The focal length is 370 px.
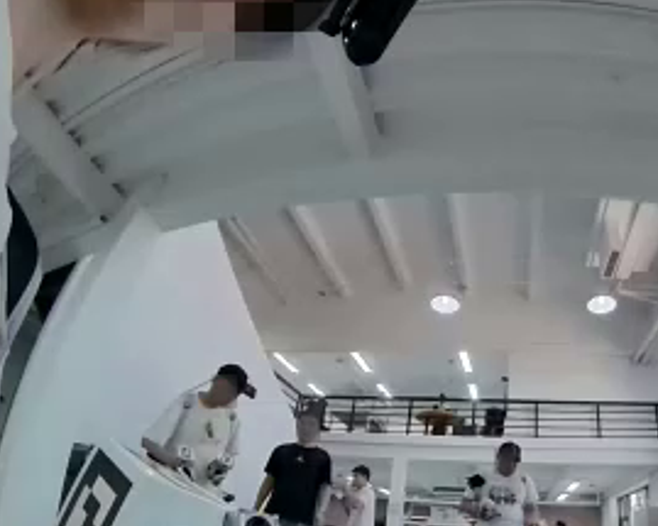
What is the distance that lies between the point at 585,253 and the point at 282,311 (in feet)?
21.178

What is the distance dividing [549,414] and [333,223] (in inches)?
209.53

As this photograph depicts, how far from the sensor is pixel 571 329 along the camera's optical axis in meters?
6.051

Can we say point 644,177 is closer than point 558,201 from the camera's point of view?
Yes

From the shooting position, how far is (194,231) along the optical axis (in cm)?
360.2

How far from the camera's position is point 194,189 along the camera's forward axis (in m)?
2.354

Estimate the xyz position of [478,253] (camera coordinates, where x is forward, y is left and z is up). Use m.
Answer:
(6.528, -2.610, 0.280)

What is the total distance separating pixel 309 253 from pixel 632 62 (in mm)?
6663

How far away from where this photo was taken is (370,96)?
1.904 m

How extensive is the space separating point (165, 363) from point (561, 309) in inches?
263.12

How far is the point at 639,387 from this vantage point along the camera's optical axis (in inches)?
195.69

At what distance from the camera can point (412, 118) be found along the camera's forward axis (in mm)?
1918

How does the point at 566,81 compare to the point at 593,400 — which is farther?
the point at 593,400

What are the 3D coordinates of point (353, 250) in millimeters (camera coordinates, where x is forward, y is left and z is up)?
(7485, -454, 235)

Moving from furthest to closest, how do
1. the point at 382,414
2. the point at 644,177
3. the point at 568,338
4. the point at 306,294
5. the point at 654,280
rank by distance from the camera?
the point at 306,294
the point at 382,414
the point at 568,338
the point at 654,280
the point at 644,177

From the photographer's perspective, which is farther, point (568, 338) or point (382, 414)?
point (382, 414)

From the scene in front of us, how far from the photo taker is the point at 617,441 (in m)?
4.556

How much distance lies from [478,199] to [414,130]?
14.229 feet

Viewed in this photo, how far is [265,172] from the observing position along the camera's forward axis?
7.034 ft

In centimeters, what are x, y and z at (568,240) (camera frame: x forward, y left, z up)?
(546.4, -383.5, 60.9)

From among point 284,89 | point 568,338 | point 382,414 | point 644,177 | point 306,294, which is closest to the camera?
point 644,177

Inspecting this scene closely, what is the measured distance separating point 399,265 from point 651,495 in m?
6.725

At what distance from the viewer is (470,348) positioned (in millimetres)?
6598
